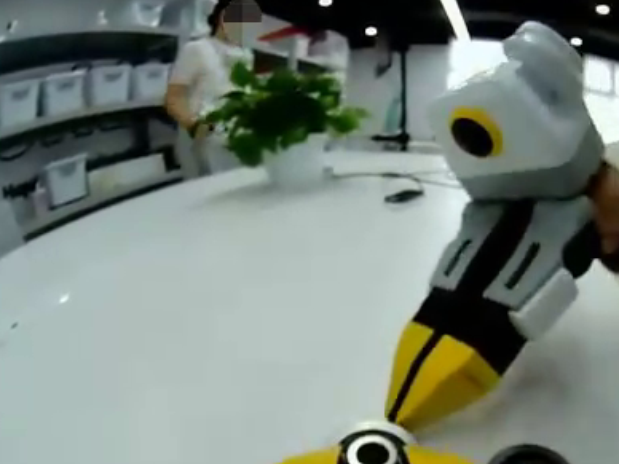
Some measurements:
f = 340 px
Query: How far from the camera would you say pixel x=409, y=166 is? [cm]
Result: About 112.6 cm.
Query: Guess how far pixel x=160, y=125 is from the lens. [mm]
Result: 2611 mm or so.
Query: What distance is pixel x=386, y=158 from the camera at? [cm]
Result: 139.2 cm or so.
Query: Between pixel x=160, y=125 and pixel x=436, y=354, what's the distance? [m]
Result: That's roughly 2.991 m.
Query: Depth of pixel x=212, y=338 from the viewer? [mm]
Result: Its depth is about 231 mm.
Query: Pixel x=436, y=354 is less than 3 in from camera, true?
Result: nope
